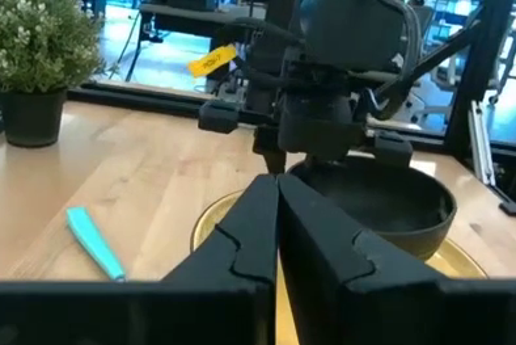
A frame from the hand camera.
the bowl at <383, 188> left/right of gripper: right
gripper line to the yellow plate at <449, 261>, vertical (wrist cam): 211 millimeters down
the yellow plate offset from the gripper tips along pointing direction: 243 millimeters
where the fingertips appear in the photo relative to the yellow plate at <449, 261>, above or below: above
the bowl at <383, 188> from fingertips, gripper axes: 133 millimeters right, 151 millimeters down, 279 millimeters forward
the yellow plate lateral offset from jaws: 194 millimeters right
